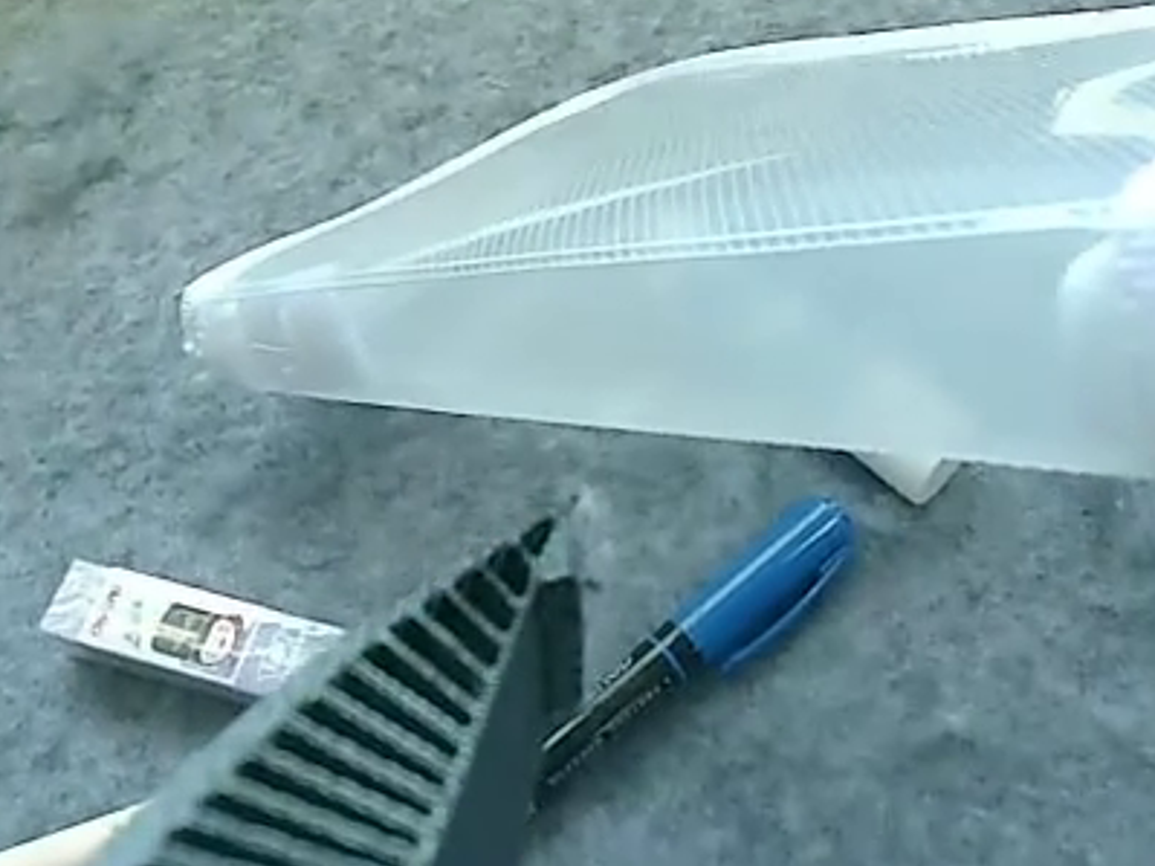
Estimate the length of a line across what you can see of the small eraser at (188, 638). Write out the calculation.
Physical size ≈ 1.7 cm
Edges: (177, 679), (202, 593)
Apparent size = √((202 − 177)² + (679 − 593)²) = 90 px
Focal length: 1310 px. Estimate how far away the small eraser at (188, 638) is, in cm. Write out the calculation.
Distance = focal length × physical size ÷ apparent size = 1310 × 1.7 ÷ 90 = 24.7 cm
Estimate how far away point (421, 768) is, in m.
0.094
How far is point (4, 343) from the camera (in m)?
0.321
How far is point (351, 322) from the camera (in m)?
0.239
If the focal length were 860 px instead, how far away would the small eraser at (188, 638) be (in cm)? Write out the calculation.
Distance = focal length × physical size ÷ apparent size = 860 × 1.7 ÷ 90 = 16.2 cm
